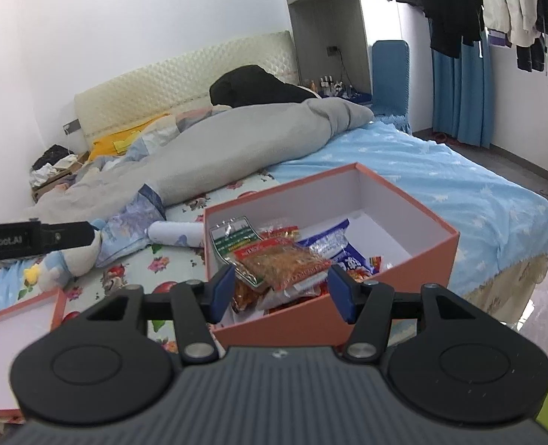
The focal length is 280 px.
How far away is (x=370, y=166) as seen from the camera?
2.557ft

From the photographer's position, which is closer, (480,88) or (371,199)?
(371,199)

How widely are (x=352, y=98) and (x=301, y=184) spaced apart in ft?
5.560

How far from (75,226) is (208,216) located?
1.240ft

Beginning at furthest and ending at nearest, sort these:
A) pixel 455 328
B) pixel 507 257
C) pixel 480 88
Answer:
pixel 480 88 → pixel 507 257 → pixel 455 328

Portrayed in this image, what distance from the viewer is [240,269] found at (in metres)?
0.467

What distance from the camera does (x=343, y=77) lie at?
2.073m

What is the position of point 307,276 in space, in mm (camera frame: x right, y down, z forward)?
(48, 79, 396)

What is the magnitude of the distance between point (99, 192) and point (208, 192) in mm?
422

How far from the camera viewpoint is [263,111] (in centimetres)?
108.1

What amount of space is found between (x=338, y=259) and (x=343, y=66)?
2.174m

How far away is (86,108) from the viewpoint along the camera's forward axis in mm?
1680

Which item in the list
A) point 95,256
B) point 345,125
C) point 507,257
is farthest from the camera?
point 345,125

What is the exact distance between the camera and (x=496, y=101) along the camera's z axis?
1554mm

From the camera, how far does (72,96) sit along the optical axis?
164.5cm

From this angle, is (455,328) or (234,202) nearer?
(455,328)

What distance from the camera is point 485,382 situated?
0.037 meters

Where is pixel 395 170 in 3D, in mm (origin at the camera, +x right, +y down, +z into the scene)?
(350, -147, 732)

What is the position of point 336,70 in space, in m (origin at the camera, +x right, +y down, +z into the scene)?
(0.540, -1.299, 2.083)

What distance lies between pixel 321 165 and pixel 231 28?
5.596 feet

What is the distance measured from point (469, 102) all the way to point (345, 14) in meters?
1.253

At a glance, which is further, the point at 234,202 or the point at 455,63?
the point at 455,63

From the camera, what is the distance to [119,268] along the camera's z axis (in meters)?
0.612
